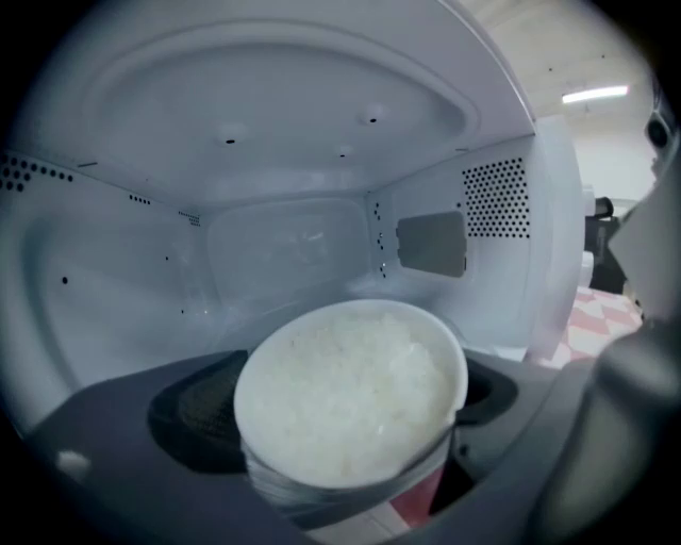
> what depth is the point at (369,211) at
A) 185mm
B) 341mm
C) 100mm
B) 341mm
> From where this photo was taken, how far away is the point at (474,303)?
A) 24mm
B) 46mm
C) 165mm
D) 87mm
C) 165mm
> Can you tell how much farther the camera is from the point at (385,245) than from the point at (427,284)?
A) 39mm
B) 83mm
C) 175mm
B) 83mm
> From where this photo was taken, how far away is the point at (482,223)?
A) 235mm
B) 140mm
B) 140mm
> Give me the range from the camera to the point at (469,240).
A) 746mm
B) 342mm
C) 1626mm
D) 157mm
D) 157mm
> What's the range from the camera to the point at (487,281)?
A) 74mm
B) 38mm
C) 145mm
C) 145mm
